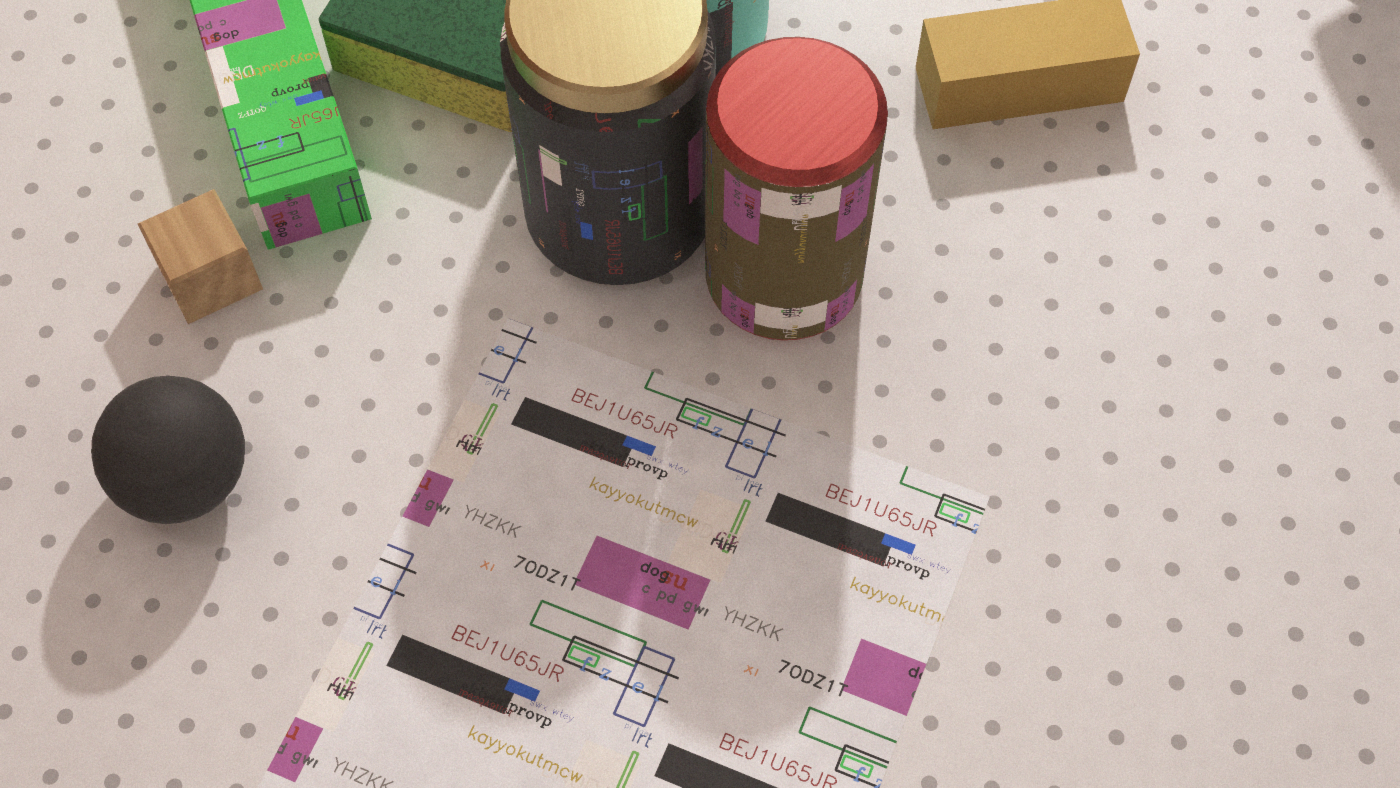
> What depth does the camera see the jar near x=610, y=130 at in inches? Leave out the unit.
26.9
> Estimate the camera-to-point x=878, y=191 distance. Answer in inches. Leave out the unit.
31.9
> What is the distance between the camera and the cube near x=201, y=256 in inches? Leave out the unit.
29.7
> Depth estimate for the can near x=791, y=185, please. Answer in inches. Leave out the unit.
26.4
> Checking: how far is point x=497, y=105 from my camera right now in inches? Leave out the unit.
31.7
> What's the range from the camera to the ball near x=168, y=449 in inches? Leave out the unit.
27.3
